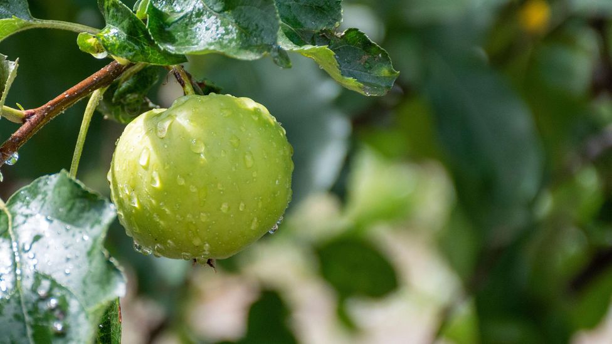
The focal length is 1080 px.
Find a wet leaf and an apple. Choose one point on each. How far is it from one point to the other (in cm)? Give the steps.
Wet leaf: pixel (350, 60), depth ≈ 36.2 cm
Apple: pixel (200, 177), depth ≈ 34.6 cm
Gap across the image ≈ 6.2 cm
Depth gap = 36.2 − 34.6 = 1.6 cm
Total distance = √(gap across the image² + depth gap²) = √(6.2² + 1.6²) = 6.4 cm
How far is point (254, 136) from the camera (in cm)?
35.5
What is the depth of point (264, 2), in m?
0.331
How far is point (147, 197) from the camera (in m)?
0.354
